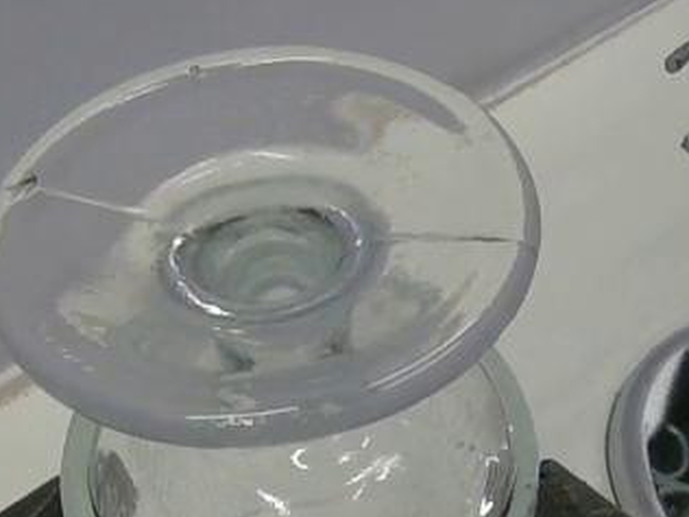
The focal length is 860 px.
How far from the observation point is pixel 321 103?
0.115 metres

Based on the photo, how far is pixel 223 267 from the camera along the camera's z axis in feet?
0.345

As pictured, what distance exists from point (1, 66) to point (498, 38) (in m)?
0.282

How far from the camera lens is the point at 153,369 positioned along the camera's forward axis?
92 mm

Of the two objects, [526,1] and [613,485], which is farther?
[526,1]

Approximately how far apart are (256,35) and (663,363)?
0.236 m

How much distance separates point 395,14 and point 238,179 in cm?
34.3

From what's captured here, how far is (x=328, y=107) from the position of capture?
0.114 m

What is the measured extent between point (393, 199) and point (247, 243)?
0.019 meters

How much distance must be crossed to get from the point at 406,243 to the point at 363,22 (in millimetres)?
339

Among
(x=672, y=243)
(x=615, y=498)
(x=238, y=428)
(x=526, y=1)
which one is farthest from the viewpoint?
(x=526, y=1)

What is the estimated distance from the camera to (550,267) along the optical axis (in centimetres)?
44.8

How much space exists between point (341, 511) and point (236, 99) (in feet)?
0.198

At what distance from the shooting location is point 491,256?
3.87 inches

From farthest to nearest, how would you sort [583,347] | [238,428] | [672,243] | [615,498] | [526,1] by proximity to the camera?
[526,1]
[672,243]
[583,347]
[615,498]
[238,428]

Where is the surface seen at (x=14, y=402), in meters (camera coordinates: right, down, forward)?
(-0.161, 0.071, 0.414)

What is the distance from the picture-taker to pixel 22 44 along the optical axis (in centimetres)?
31.8

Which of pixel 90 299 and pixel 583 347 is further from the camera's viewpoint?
pixel 583 347

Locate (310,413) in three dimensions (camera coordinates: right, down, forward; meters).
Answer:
(-0.004, 0.017, 0.090)

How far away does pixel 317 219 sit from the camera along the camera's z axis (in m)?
0.109

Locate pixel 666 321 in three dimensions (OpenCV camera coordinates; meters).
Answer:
(0.163, 0.032, 0.427)

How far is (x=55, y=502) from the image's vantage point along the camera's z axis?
0.114 meters

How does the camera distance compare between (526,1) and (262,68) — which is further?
(526,1)
